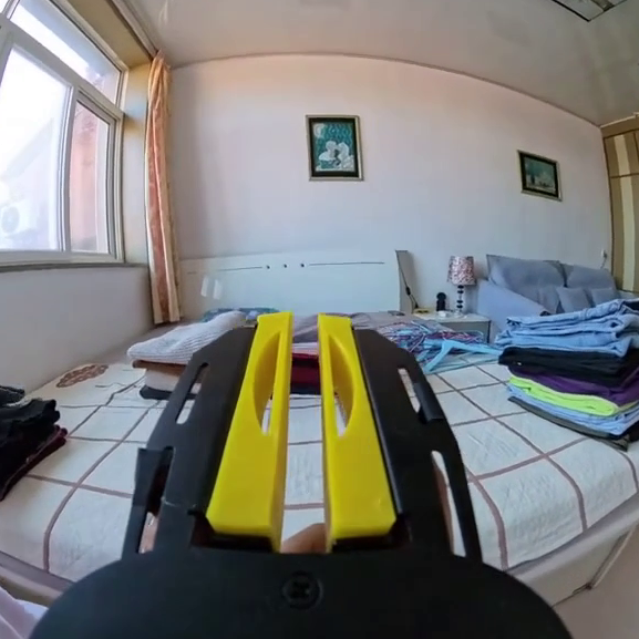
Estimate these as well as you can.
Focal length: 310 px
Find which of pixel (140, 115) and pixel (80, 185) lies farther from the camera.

pixel (140, 115)

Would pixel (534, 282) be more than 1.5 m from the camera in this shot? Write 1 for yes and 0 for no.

1

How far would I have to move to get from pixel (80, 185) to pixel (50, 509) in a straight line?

~2.18 m

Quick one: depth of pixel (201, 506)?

~0.06 m

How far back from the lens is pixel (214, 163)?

~2.31 m

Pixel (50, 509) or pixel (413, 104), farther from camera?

pixel (413, 104)

